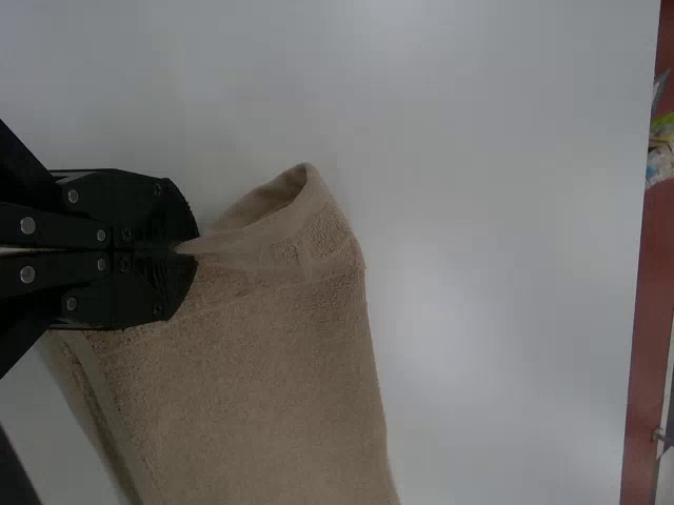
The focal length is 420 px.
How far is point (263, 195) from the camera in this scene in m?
0.239

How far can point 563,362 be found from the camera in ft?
1.477

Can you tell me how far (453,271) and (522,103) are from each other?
149mm

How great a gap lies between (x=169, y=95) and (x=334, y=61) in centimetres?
9.8

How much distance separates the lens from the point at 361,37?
0.820 ft

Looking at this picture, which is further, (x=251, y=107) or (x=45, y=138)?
(x=251, y=107)

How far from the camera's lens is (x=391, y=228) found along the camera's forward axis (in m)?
0.292

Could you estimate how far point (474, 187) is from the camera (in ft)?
1.067

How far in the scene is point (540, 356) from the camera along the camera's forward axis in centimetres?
42.5

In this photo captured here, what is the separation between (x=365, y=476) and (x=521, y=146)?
0.297 meters

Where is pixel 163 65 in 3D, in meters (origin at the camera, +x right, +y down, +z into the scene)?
(-0.084, -0.089, 0.200)

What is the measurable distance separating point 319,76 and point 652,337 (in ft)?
10.497

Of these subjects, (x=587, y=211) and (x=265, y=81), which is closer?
(x=265, y=81)

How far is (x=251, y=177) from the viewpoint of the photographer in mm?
233

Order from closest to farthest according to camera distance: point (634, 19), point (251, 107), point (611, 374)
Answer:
1. point (251, 107)
2. point (634, 19)
3. point (611, 374)

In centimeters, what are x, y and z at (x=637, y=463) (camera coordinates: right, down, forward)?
(215.3, 153.9, 292.7)

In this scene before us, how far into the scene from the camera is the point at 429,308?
328 millimetres

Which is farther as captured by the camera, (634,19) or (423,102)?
(634,19)

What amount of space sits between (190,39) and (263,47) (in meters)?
0.039

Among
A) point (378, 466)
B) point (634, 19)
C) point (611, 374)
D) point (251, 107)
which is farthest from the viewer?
point (611, 374)

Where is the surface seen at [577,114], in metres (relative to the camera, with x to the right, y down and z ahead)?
(0.220, -0.123, 0.374)

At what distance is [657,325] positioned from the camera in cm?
262.3

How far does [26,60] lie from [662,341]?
350.8 cm
